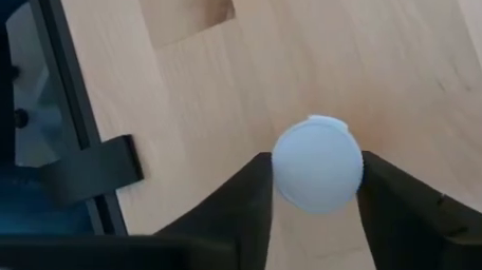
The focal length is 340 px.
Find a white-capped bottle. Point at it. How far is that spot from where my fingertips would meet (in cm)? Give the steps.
Where the fingertips would meet: pixel (312, 164), depth ≈ 10.9 cm
White-capped bottle: pixel (317, 162), depth ≈ 9.7 cm
Ahead = object depth - fingertip depth = 9.7 - 10.9 = -1.2 cm
Right of the fingertips ≈ 0.0 cm
Down from the fingertips ≈ -0.2 cm
Total distance = √(ahead² + right² + down²) = √((-1.2)² + 0.0² + (-0.2)²) = 1.2 cm
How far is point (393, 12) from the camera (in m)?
0.150
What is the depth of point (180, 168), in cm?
17.1
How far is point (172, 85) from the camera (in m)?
0.172
